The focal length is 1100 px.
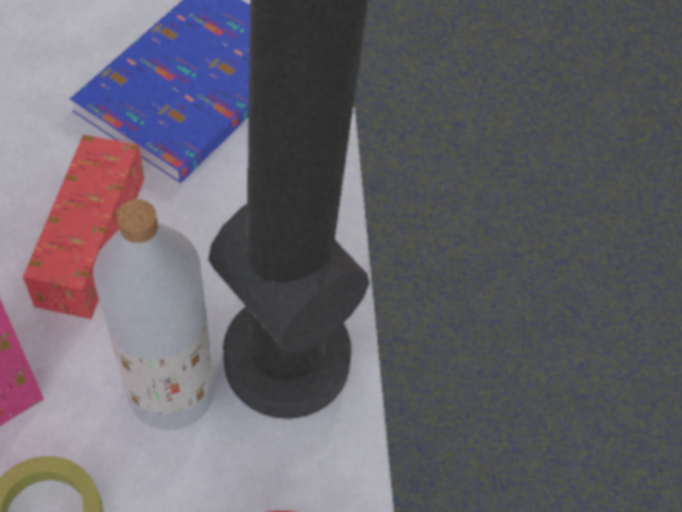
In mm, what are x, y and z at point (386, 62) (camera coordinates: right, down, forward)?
(95, -401, 2298)

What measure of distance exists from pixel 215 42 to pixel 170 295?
52.3 cm

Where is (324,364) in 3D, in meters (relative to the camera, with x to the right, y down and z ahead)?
(-0.017, 0.106, 1.081)

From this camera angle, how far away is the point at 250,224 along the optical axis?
88.2cm

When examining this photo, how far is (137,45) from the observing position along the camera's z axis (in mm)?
1305

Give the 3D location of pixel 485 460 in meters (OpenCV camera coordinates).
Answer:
(0.240, 0.341, 1.842)

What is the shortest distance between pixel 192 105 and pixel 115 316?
431 mm

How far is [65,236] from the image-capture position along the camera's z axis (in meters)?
1.11

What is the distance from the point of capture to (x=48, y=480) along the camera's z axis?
1.04 meters

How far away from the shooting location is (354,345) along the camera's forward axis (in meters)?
1.13

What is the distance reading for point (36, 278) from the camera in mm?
1085

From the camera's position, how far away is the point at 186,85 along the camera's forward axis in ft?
4.19

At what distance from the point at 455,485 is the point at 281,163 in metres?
1.15

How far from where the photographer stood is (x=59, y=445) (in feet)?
3.48

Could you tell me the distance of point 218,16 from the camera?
133.6 centimetres
